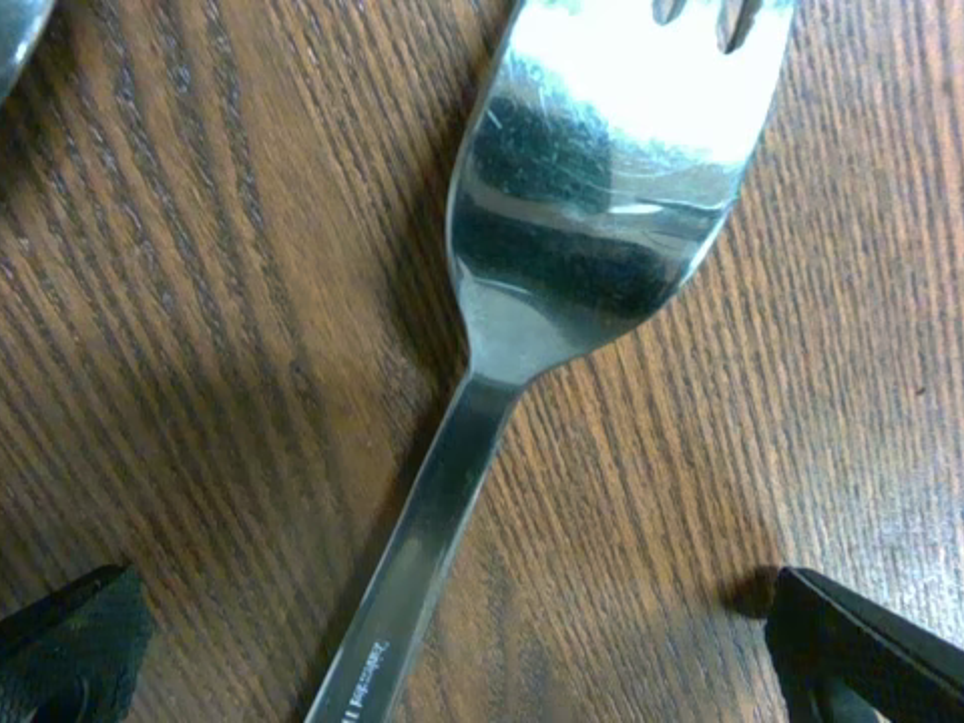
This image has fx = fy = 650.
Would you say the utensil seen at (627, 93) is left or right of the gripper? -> right
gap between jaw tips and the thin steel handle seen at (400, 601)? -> 0.3 inches
